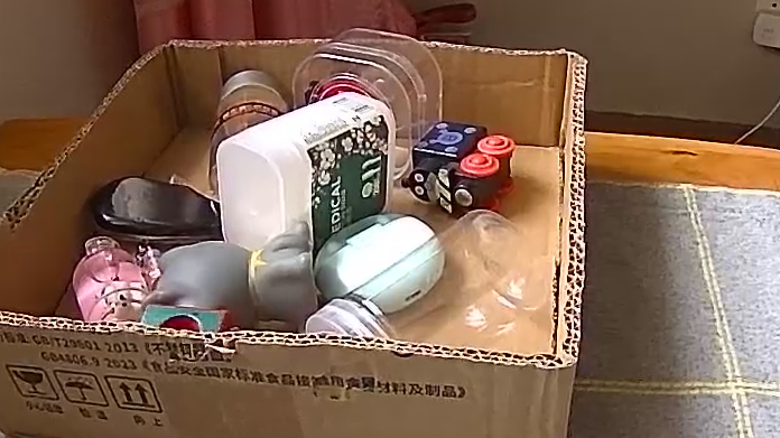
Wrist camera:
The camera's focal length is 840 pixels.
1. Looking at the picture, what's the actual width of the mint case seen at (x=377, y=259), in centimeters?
6.0
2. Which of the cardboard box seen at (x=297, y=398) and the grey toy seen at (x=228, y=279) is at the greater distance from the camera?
grey toy
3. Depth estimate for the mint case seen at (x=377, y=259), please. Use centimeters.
36.7
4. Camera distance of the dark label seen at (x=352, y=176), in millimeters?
389
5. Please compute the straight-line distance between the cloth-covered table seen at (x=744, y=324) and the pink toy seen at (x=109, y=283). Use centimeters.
30.6
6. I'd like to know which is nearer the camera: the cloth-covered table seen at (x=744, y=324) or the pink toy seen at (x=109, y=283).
pink toy
